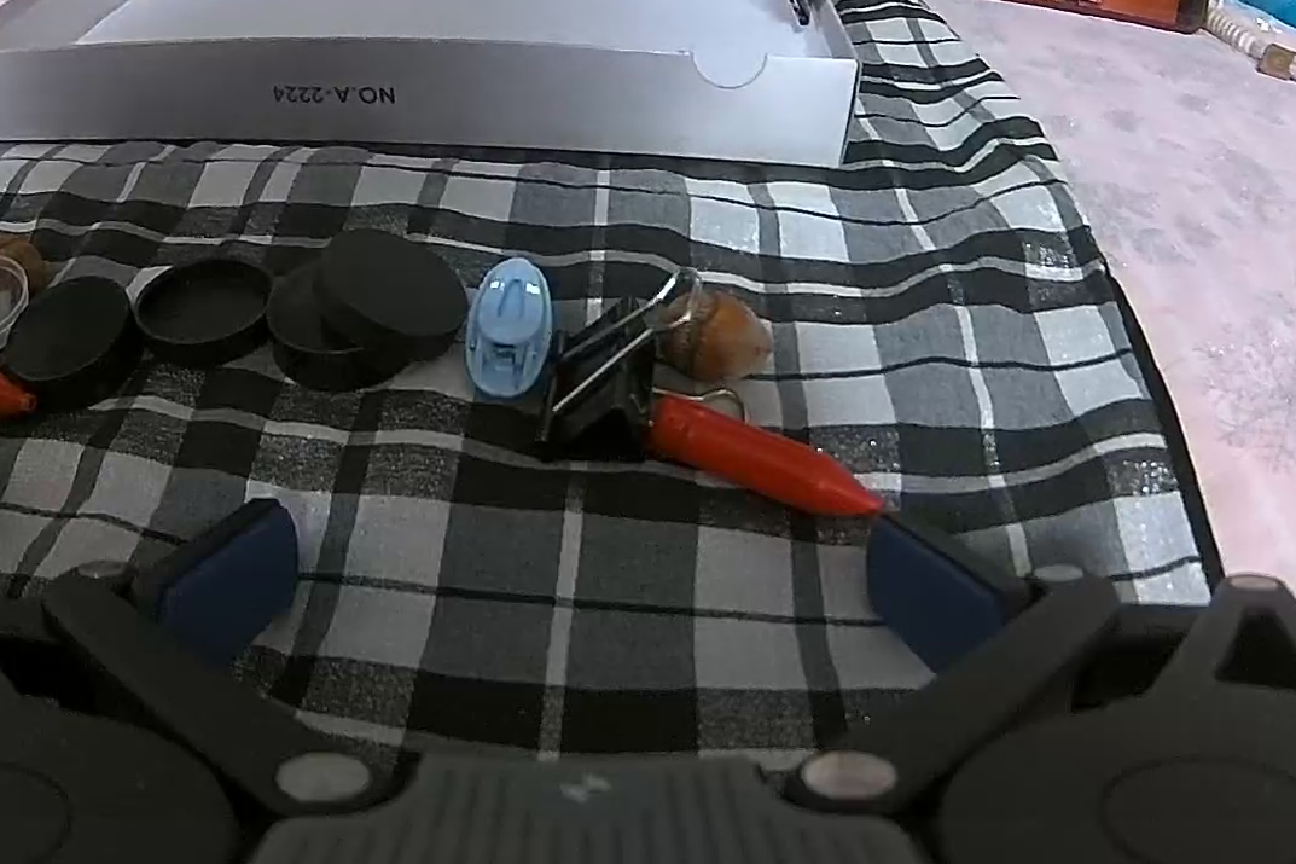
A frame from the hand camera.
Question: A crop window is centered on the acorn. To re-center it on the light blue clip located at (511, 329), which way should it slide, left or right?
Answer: left

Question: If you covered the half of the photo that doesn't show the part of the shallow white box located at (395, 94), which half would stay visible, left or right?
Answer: left

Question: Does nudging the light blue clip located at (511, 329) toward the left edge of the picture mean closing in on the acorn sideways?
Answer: no

